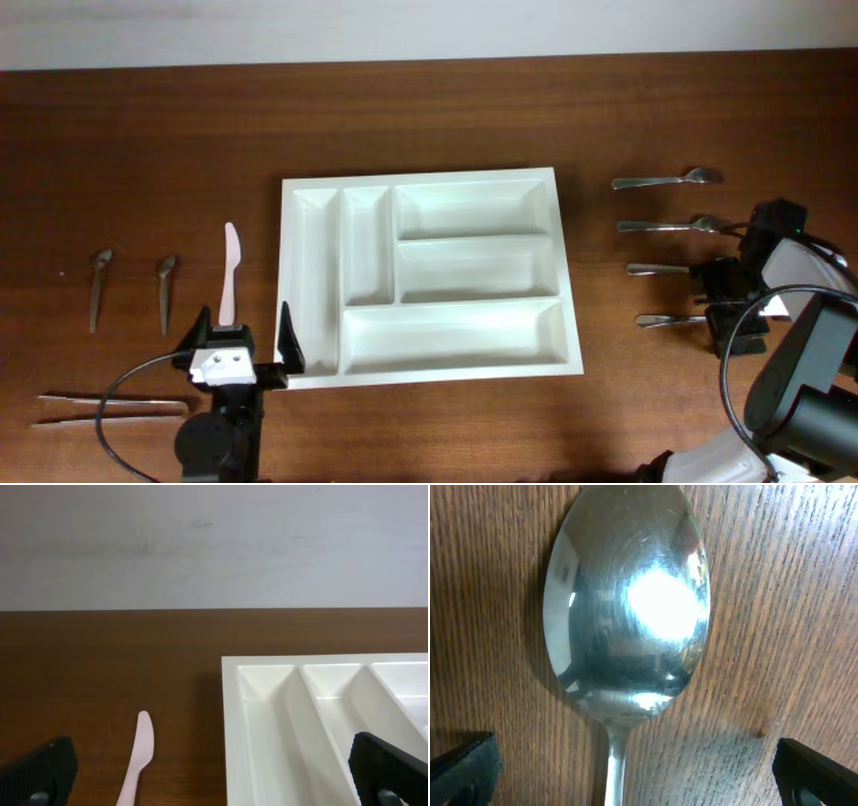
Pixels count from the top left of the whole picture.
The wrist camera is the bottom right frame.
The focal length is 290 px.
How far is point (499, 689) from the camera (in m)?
0.09
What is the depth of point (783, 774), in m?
0.09
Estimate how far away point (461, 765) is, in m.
0.07
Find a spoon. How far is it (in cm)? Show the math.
Location: (628, 619)
Edges: (547, 645), (703, 645)
Size in the image = 703 - 547 = 156 px
Real size ≈ 4.1 cm
Distance = focal length × real size / size in the image = 290 × 4.1 / 156 = 7.6 cm
